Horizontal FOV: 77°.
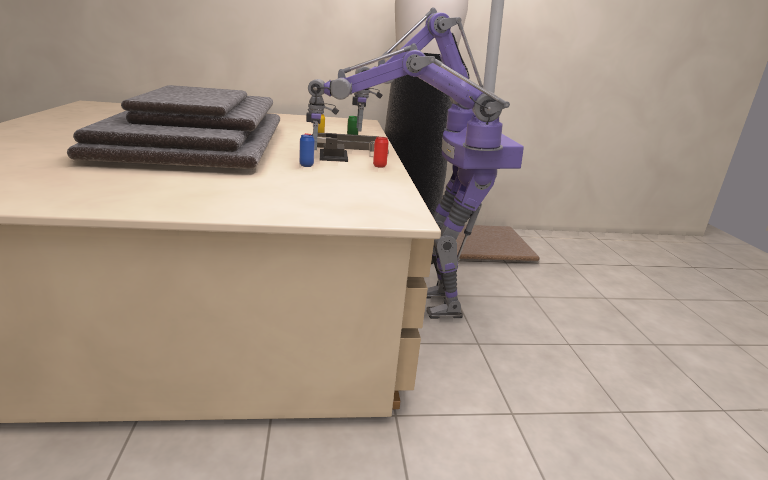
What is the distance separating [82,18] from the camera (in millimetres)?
2846

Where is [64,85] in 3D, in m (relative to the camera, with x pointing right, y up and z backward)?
(-1.976, 0.955, -2.977)

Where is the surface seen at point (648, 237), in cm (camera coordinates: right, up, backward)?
(208.2, 2.0, -378.9)

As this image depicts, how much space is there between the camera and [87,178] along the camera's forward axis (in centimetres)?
155.5

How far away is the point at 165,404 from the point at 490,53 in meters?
1.846

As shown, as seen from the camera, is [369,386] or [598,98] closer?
[369,386]

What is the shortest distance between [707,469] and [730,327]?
1227 millimetres

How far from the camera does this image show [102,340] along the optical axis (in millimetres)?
1487

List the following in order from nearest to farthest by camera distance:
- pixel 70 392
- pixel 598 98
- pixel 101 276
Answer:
pixel 101 276
pixel 70 392
pixel 598 98

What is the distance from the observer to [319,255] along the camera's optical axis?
4.767 ft

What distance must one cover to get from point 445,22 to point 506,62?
1.270 meters

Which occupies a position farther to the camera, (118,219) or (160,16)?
(160,16)

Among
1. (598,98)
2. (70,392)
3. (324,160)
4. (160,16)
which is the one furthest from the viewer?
(598,98)

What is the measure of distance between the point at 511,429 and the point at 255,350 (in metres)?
0.965

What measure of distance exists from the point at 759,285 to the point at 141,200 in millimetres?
3602

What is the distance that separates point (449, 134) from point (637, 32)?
1919 millimetres

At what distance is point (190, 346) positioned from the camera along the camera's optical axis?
1529 millimetres

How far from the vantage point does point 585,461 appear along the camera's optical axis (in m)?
1.650

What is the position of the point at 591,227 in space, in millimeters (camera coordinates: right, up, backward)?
(1629, 98, -3780)

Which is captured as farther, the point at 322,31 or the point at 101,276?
the point at 322,31

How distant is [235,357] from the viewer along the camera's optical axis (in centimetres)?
156.4

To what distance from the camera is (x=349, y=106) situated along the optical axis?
3.213 metres

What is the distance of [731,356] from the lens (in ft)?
7.627
